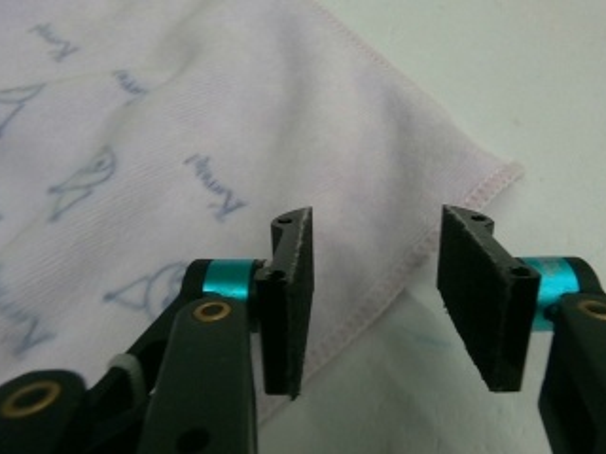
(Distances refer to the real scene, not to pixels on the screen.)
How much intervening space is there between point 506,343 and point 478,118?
9.4 cm

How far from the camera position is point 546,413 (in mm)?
66

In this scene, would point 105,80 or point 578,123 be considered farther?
point 105,80

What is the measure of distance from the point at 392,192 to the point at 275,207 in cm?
3.7

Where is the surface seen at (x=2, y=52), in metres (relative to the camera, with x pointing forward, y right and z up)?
(0.167, -0.115, 0.068)

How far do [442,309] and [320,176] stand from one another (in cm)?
5.4

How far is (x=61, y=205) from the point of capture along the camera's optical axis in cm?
13.3

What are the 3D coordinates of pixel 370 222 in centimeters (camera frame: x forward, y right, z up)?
(12.3, 2.0, 0.1)

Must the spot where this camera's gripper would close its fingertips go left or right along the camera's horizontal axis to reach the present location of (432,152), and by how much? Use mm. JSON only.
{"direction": "right", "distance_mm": 25}

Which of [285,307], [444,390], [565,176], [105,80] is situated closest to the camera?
[285,307]

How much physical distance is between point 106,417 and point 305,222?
0.168ft

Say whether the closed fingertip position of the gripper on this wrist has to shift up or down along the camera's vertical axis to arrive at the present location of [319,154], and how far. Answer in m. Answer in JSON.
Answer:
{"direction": "up", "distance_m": 0.030}

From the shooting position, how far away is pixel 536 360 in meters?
0.091

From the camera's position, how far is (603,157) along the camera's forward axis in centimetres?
12.7

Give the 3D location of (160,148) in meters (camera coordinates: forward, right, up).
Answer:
(0.140, -0.047, 0.026)

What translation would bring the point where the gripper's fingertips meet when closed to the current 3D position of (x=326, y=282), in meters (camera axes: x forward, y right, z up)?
(0.004, -0.011, -0.009)

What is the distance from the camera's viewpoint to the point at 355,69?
15.0cm

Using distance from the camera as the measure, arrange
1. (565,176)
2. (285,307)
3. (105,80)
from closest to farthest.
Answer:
(285,307)
(565,176)
(105,80)

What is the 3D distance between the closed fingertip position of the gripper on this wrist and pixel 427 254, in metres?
0.019

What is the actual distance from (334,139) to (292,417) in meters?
0.085

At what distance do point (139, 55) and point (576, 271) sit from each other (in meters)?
0.160

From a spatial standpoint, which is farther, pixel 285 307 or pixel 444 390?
pixel 444 390

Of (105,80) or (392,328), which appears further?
(105,80)

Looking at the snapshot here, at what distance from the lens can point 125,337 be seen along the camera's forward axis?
11.3 cm

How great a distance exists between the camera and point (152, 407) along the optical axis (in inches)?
2.05

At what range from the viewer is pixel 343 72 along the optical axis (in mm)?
149

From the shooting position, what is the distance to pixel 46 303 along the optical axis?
12.0 cm
